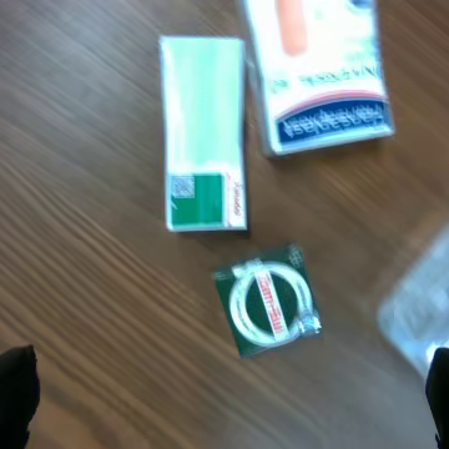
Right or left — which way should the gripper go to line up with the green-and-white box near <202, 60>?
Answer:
Left.
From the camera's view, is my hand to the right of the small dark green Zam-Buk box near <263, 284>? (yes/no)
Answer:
No.
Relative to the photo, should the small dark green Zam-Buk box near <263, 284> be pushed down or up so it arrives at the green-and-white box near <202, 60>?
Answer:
Up.
